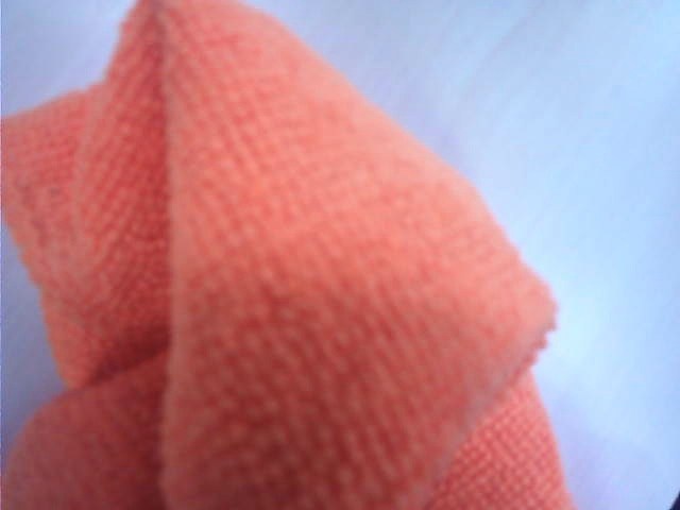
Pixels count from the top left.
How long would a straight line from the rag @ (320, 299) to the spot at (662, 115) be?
11.2cm

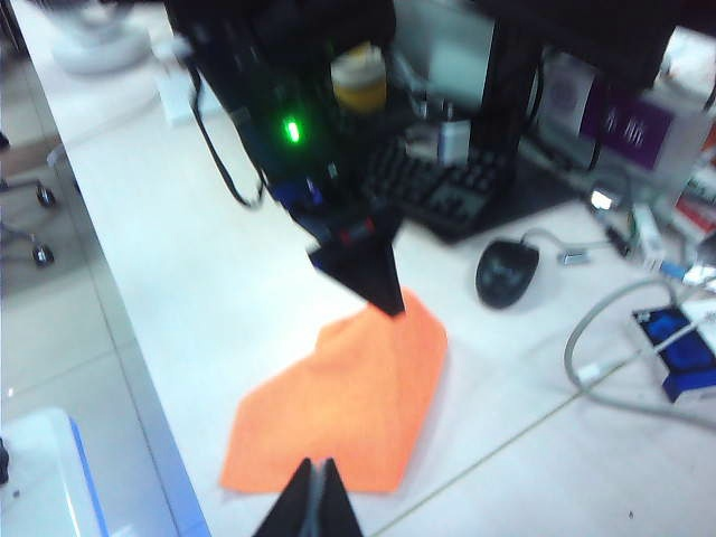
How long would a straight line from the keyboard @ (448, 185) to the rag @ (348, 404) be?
31.6cm

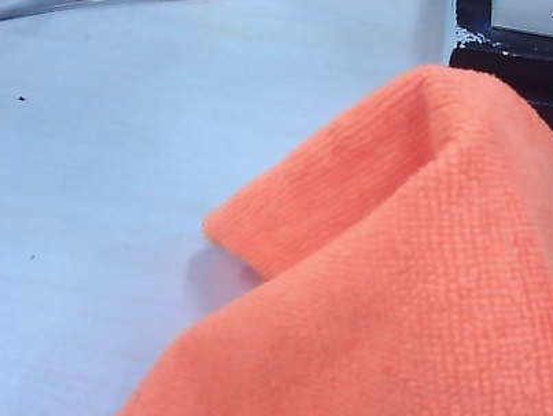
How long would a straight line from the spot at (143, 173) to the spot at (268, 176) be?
11.4cm

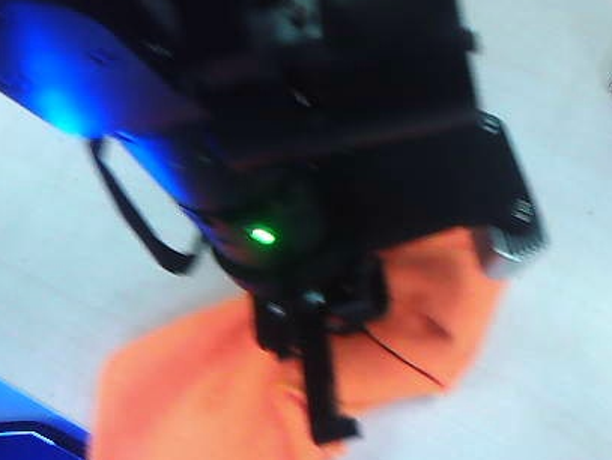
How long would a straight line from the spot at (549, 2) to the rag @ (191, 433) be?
34.6cm

